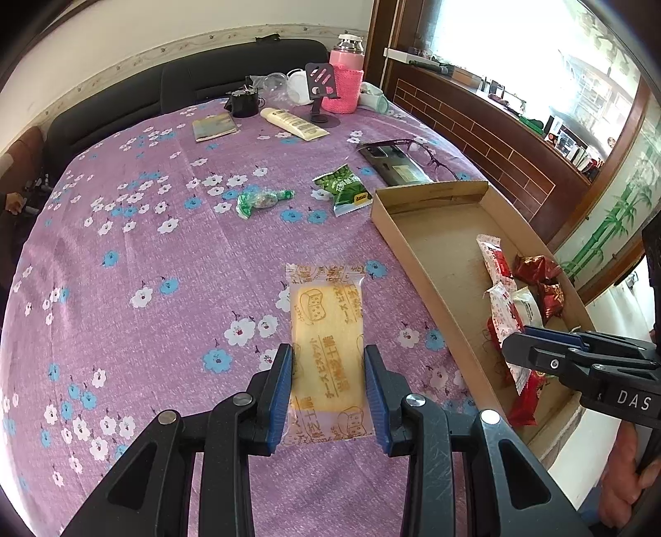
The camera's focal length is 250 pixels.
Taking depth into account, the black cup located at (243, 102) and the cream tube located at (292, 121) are 142 mm apart.
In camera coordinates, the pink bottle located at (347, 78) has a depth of 378 mm.
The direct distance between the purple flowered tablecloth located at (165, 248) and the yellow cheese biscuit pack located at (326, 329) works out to 215 mm.
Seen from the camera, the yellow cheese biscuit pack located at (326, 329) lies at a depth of 123 mm.
